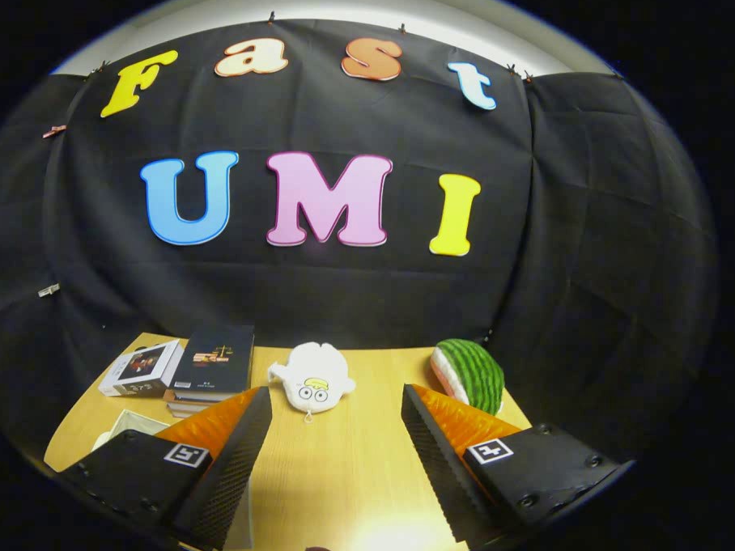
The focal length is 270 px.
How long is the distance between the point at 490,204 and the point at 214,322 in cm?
109.5

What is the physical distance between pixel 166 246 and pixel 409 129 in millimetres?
875

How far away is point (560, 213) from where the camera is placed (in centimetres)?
80.2

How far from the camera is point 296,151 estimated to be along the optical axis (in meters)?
0.668

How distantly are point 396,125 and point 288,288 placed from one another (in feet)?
2.266

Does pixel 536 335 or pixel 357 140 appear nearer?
pixel 357 140

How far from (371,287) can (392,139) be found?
556 millimetres

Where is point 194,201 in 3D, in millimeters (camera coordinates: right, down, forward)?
(-499, -257, 634)

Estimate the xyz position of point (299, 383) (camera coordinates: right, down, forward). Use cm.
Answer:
(-13.7, 25.8, 49.9)

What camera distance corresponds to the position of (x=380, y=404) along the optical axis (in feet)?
1.860

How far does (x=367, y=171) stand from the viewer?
0.741m

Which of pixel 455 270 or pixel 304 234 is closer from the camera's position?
pixel 304 234

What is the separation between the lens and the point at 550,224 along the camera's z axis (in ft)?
2.807

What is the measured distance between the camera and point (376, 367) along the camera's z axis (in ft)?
2.321

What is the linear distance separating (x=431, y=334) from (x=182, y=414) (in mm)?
911

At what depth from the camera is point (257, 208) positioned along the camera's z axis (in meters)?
0.696

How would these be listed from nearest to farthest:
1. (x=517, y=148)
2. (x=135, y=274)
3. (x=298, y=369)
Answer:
(x=298, y=369) → (x=135, y=274) → (x=517, y=148)

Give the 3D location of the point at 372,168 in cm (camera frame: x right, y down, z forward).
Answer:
(2.3, -36.9, 74.3)

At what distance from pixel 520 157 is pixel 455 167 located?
0.362 m

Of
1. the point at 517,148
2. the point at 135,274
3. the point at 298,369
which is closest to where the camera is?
the point at 298,369

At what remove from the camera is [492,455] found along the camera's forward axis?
0.209ft

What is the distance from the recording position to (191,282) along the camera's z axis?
0.706 m

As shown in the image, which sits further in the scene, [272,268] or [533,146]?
[533,146]
